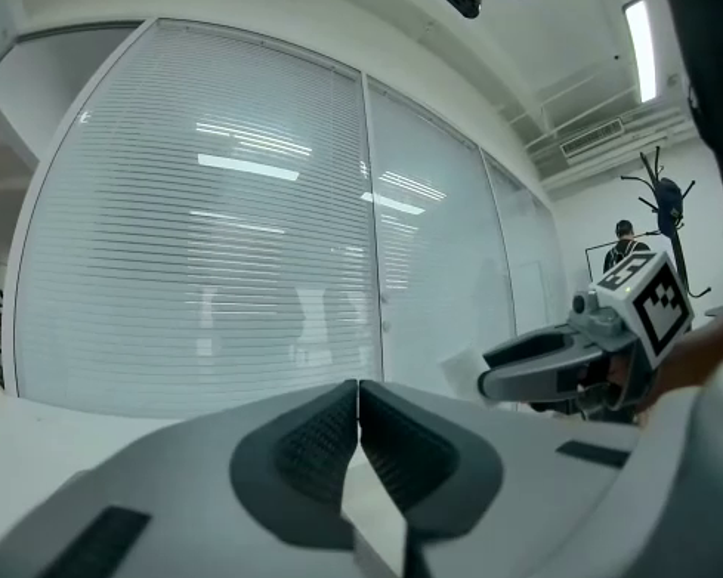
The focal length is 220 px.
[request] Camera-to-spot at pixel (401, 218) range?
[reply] ~33.7 inches
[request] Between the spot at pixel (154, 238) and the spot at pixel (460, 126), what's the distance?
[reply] ~71.3 inches
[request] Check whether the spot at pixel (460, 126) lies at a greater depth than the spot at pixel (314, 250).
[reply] yes
